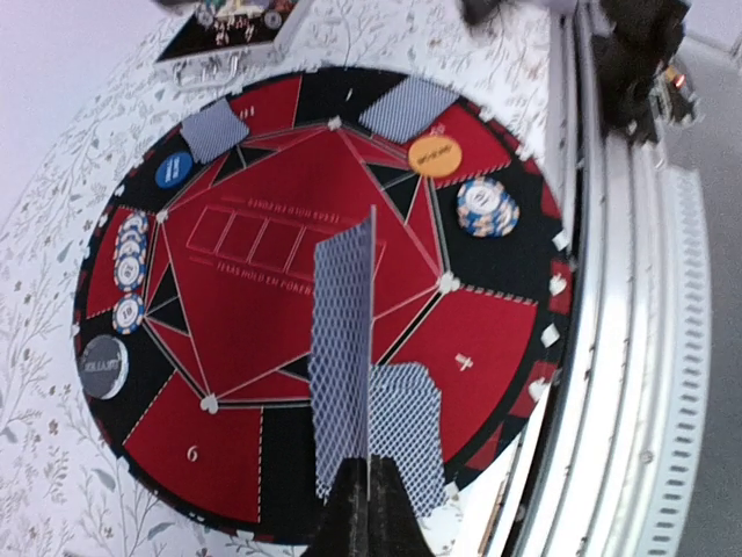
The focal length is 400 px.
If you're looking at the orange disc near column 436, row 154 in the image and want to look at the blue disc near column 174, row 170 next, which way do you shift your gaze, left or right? Left
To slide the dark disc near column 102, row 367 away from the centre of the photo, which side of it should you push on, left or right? Right
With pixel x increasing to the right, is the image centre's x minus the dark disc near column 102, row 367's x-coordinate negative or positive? Positive
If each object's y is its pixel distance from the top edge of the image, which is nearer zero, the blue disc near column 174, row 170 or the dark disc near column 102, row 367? The blue disc
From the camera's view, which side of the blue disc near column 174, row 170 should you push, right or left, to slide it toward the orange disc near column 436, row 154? Left
